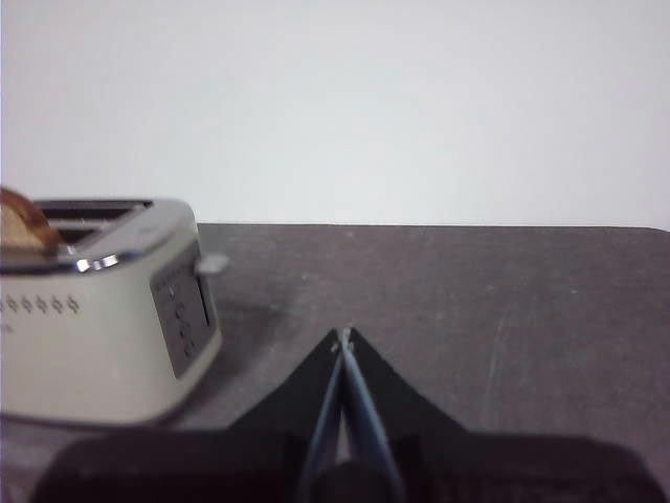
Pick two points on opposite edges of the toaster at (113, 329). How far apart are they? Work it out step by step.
True size ≈ 20.5 cm
Opposite edges: (113, 200), (113, 423)
Size in pixels = 423 - 200 = 223 px
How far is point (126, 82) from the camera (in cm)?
80.4
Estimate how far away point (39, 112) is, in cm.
85.9
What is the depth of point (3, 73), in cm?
84.0
